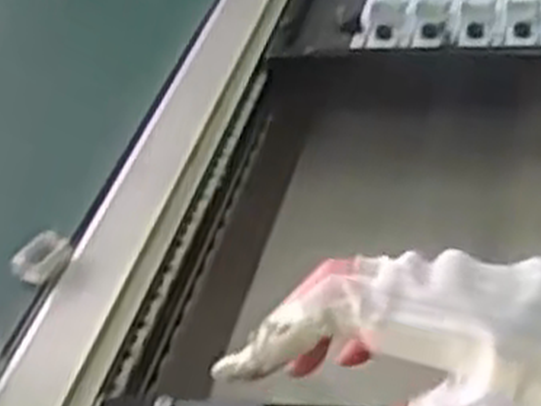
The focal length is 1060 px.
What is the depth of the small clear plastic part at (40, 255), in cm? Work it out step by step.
Edge pixels: (20, 281), (66, 236)
True size ≈ 3.1 cm
Apparent size = sqrt((66 - 20)^2 + (281 - 236)^2) = 64 px
Distance = focal length * true size / apparent size = 1060 * 3.1 / 64 = 51.3 cm
